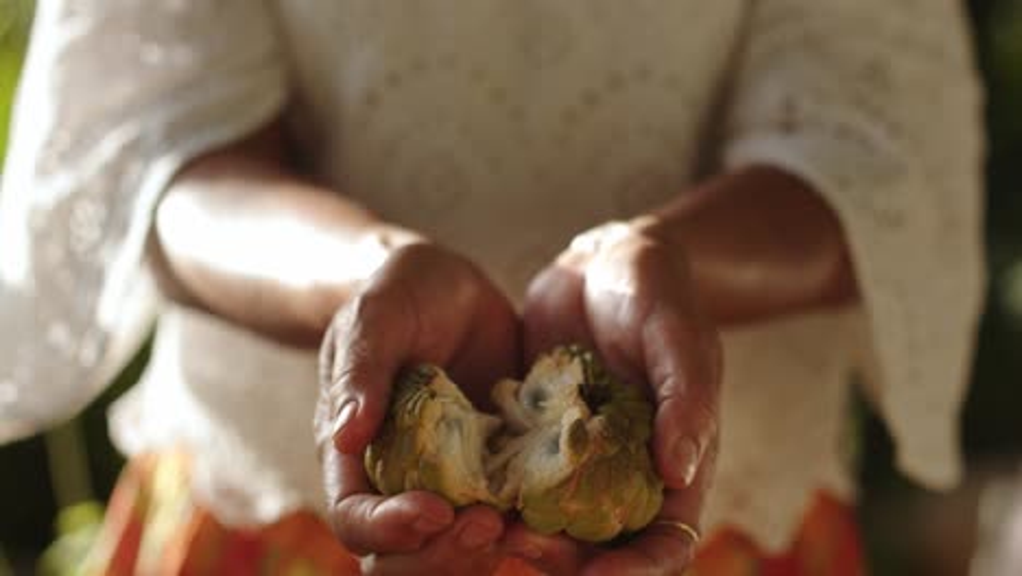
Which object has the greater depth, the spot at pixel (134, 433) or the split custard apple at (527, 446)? The spot at pixel (134, 433) is further.
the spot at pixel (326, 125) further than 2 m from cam Nope.
